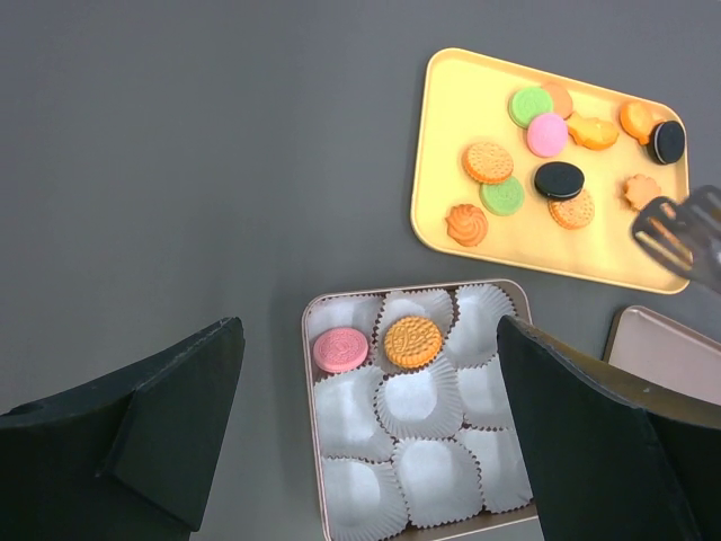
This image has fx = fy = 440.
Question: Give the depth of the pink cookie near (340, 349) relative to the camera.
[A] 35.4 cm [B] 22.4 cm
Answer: [A] 35.4 cm

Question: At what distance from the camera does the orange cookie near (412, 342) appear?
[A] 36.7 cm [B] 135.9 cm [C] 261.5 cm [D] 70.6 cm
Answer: [A] 36.7 cm

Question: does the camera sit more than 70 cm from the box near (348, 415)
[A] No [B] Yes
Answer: [A] No

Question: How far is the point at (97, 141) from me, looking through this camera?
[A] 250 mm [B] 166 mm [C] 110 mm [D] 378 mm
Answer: [D] 378 mm

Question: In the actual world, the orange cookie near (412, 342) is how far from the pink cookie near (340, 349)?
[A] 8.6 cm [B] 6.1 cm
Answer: [B] 6.1 cm

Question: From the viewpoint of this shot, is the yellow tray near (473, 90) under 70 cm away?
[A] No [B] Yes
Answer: [B] Yes

